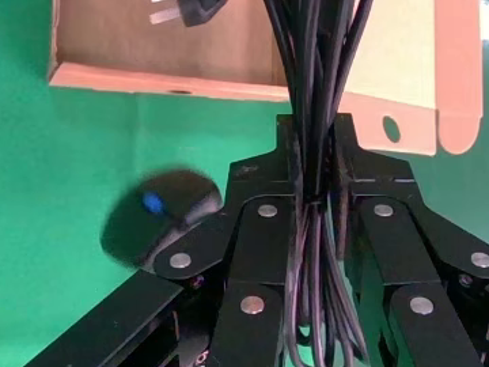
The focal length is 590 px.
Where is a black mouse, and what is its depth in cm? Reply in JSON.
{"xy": [159, 210], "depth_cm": 42.6}
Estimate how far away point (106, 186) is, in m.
0.410
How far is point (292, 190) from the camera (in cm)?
12.3
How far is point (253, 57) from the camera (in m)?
0.467
